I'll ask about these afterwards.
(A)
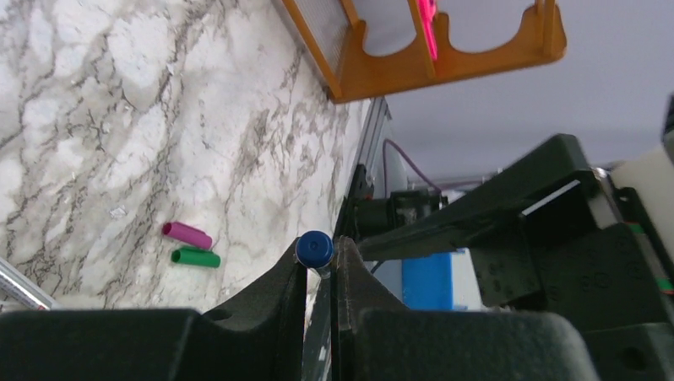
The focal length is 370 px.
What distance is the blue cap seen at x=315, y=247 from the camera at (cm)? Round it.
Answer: 12 cm
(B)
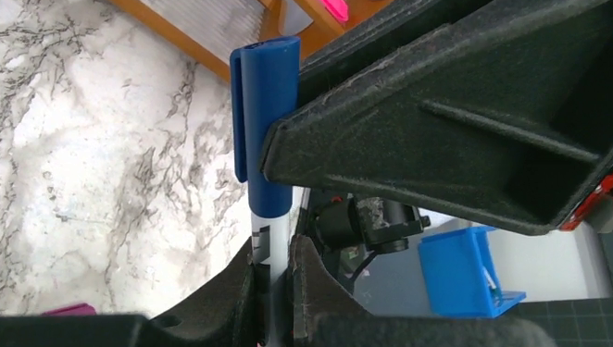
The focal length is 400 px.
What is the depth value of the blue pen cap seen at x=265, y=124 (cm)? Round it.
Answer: 9 cm
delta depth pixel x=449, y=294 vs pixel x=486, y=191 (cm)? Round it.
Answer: 62 cm
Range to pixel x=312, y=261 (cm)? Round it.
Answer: 11 cm
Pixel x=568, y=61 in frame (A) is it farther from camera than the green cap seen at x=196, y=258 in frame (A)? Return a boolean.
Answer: true
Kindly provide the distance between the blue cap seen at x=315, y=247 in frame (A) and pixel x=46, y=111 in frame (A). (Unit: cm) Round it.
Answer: 19 cm
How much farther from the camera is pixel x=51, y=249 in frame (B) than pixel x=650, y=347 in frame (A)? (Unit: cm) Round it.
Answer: 18 cm
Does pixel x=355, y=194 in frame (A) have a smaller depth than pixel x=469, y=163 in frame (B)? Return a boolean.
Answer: false
